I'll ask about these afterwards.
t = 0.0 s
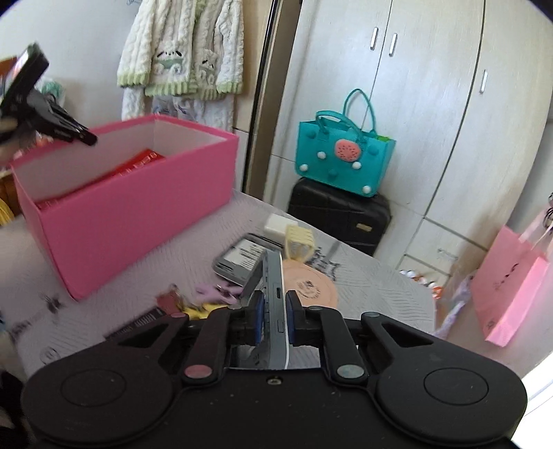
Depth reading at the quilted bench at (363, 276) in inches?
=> 13 inches.
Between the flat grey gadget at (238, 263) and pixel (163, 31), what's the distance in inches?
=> 40 inches.
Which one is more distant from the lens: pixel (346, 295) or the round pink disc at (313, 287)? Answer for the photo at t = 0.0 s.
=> Pixel (346, 295).
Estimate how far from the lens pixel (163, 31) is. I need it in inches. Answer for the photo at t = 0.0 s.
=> 27 inches.
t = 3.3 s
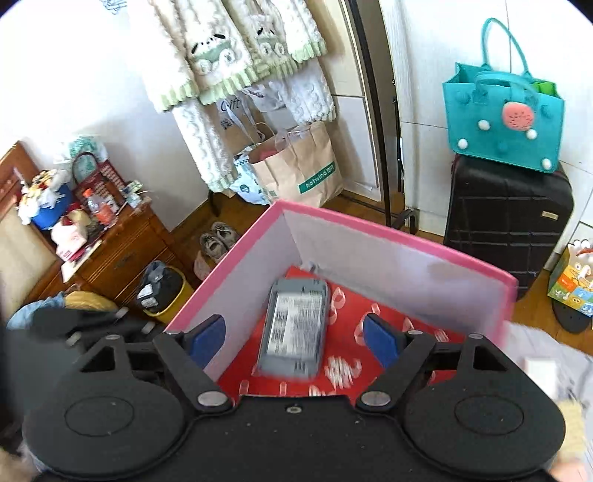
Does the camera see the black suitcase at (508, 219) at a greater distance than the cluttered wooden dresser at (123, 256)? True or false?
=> False.
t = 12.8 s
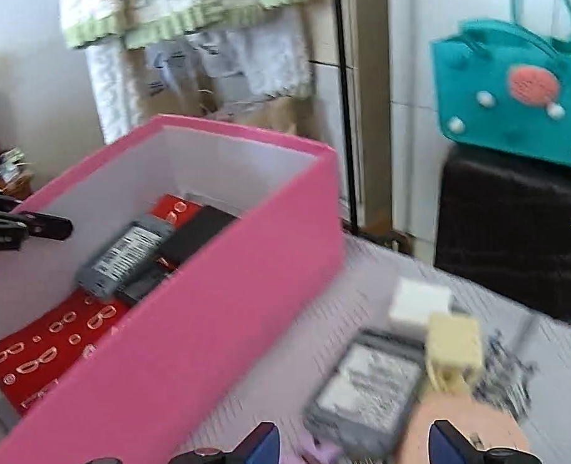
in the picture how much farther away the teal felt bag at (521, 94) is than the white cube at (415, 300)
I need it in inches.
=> 14 inches.
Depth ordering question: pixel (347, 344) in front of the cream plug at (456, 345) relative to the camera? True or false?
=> False.
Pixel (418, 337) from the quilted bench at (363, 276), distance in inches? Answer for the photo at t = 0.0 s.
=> 11 inches.
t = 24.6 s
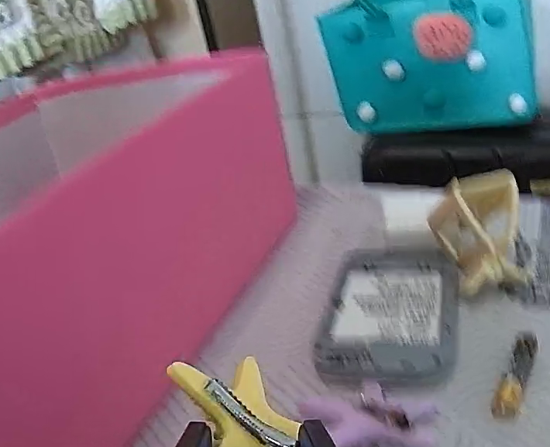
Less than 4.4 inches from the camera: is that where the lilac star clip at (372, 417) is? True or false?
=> False.
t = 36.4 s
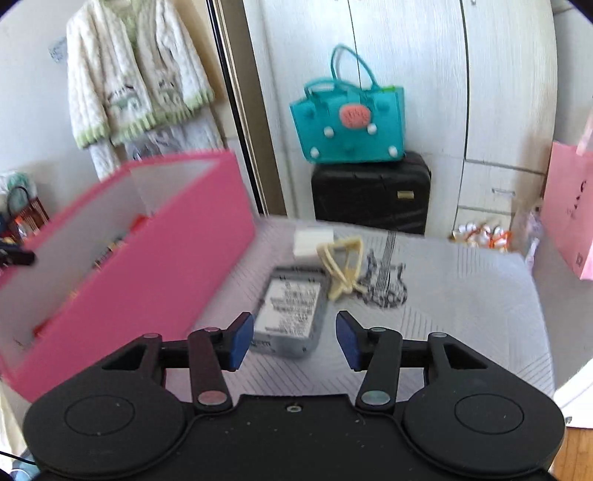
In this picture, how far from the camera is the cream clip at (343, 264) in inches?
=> 9 inches.
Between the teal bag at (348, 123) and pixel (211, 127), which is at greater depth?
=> Pixel (211, 127).
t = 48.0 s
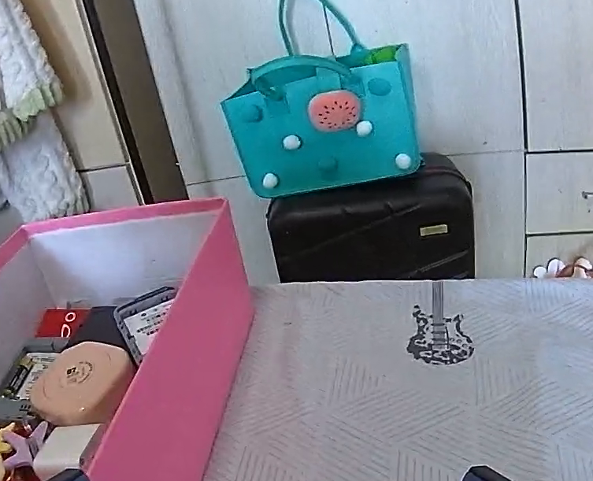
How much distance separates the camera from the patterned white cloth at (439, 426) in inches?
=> 14 inches.
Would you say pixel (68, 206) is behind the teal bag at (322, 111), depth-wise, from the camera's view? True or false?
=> True.
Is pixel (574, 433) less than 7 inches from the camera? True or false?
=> False.
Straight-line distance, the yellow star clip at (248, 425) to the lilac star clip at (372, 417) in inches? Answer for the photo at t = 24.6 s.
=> 4 inches.
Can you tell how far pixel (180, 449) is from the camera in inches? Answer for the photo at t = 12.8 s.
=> 11 inches.
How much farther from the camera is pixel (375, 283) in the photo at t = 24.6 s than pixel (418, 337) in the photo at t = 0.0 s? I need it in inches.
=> 8 inches.
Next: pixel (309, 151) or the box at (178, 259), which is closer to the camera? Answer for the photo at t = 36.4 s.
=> The box at (178, 259).
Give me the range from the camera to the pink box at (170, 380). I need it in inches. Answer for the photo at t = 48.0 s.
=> 13 inches.
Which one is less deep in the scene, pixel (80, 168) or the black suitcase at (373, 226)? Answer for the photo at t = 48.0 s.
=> The black suitcase at (373, 226).
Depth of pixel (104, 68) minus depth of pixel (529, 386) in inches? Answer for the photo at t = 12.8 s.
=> 28 inches.
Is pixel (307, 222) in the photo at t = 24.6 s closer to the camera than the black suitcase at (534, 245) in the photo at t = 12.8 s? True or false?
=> True.
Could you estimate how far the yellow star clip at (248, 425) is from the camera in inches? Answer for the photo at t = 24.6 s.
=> 5 inches.
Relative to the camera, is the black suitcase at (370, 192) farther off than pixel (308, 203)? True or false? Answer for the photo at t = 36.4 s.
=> False.
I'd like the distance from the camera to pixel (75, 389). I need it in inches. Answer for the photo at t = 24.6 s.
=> 7 inches.
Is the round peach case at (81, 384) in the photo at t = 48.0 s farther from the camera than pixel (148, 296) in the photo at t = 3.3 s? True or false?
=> False.
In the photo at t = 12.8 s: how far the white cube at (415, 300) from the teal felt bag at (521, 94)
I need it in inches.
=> 21 inches.
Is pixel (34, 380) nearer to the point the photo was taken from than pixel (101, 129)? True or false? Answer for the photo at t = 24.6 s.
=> True.
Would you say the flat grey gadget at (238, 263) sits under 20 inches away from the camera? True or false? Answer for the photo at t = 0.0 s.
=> True.
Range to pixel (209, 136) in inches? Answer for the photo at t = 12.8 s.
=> 16 inches.
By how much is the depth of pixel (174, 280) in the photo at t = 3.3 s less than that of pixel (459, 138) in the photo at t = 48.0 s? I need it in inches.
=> 6 inches.
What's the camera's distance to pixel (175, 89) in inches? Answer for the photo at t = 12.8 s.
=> 61 inches.
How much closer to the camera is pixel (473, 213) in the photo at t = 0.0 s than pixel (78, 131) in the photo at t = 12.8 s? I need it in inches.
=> 30 inches.
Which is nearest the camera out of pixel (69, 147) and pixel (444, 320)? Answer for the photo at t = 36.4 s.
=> Pixel (444, 320).
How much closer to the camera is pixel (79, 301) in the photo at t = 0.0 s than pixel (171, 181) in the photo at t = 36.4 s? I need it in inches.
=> 5 inches.
